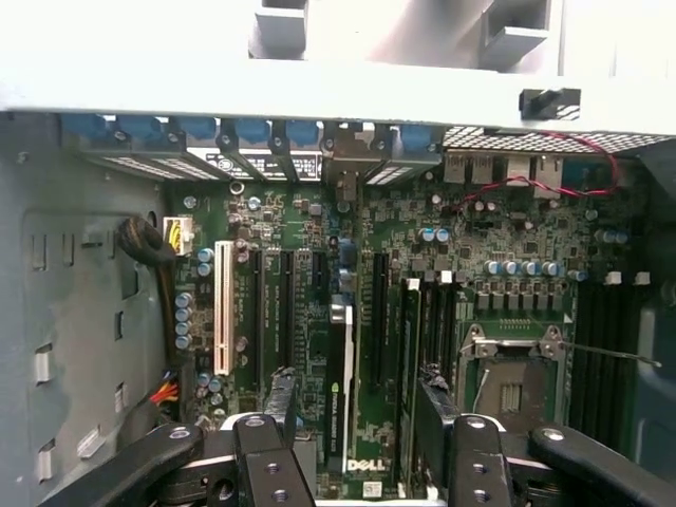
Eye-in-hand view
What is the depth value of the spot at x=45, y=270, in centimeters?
15.7 cm.
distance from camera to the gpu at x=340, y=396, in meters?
0.212 m.
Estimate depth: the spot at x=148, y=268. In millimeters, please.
255 mm.
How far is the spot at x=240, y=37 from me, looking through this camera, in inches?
11.0 in.
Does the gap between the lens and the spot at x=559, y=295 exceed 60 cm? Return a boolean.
False
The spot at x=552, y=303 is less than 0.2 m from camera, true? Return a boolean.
False
